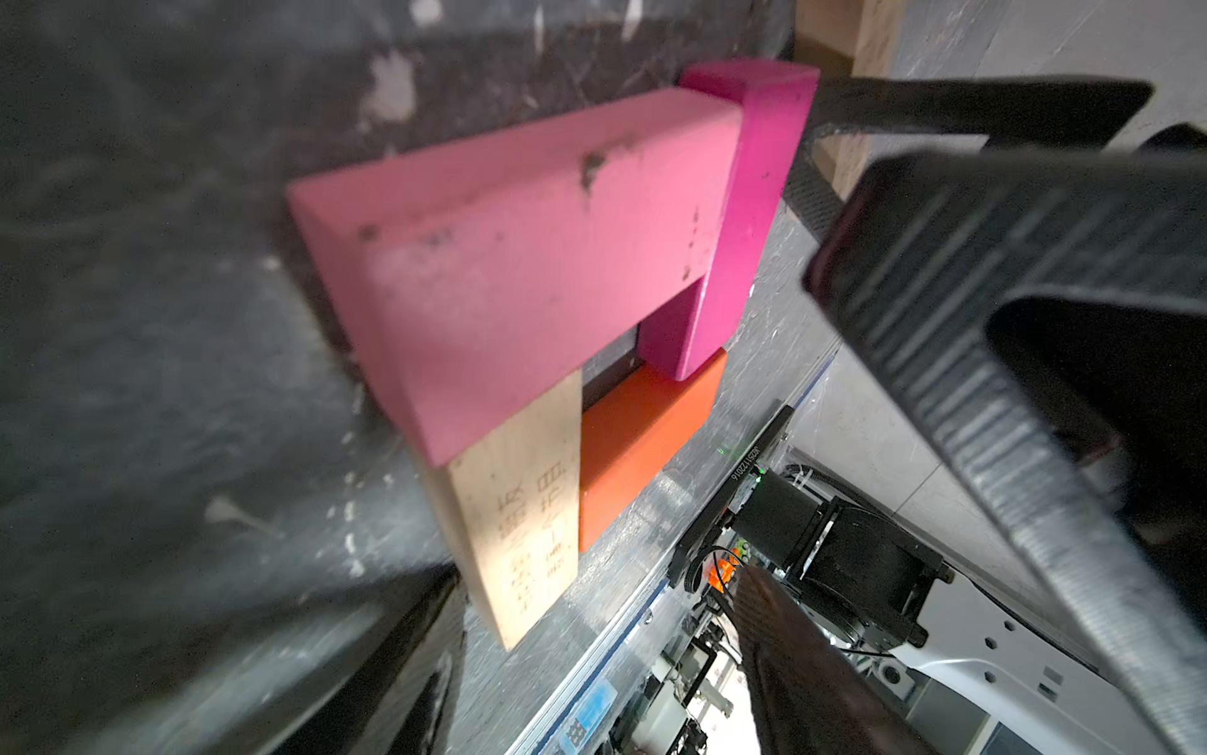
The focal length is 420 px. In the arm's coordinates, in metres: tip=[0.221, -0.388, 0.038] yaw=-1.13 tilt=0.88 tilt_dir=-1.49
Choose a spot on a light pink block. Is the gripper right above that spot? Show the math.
Light pink block: at (500, 247)
Going straight down, the gripper lands at: (564, 561)
Offset right in the picture ~ -0.005 m
Offset up in the picture ~ 0.081 m
Picture right, in the arm's axes = (cos(yaw), sin(yaw)) = (cos(-1.13), sin(-1.13)) = (0.427, -0.904)
Picture up, in the arm's axes = (-sin(yaw), cos(yaw)) = (0.904, 0.427)
Move = offset right * picture right + offset up * picture up = -0.005 * (0.427, -0.904) + 0.081 * (0.904, 0.427) = (0.071, 0.039) m
New position = tip + move = (0.221, -0.388) + (0.071, 0.039) = (0.292, -0.349) m
Distance to move = sqrt(0.071**2 + 0.039**2) = 0.081 m
Lined up (within 0.02 m)? 0.081 >= 0.02, so no
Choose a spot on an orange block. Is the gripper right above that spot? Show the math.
Orange block: at (643, 420)
Going straight down, the gripper lands at: (564, 561)
Offset right in the picture ~ 0.028 m
Offset up in the picture ~ 0.024 m
Picture right, in the arm's axes = (cos(yaw), sin(yaw)) = (cos(-1.13), sin(-1.13)) = (0.427, -0.904)
Picture up, in the arm's axes = (-sin(yaw), cos(yaw)) = (0.904, 0.427)
Move = offset right * picture right + offset up * picture up = 0.028 * (0.427, -0.904) + 0.024 * (0.904, 0.427) = (0.034, -0.015) m
New position = tip + move = (0.221, -0.388) + (0.034, -0.015) = (0.255, -0.403) m
Distance to move = sqrt(0.034**2 + (-0.015)**2) = 0.037 m
Lined up (within 0.02 m)? 0.037 >= 0.02, so no
